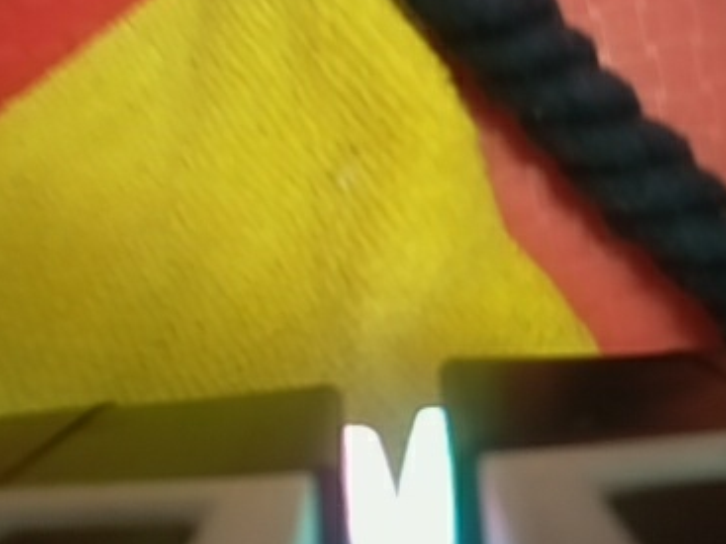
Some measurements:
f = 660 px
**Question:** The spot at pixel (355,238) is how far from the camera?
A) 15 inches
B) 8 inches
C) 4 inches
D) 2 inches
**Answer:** C

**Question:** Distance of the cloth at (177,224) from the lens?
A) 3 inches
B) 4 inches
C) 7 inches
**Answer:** B

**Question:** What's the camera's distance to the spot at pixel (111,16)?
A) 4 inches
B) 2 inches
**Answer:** A

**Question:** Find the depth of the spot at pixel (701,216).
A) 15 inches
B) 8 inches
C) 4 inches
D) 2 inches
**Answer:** C

